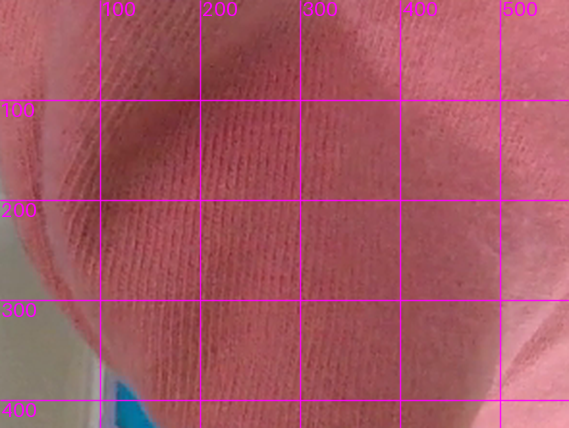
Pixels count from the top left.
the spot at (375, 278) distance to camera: 6.8 cm
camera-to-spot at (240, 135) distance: 6.7 cm
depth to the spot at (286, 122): 6.7 cm
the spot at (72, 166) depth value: 6.6 cm
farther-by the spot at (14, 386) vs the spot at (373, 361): 37.2 cm
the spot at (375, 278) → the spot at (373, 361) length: 0.7 cm
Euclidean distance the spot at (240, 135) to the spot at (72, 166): 1.4 cm
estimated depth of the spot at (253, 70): 6.8 cm
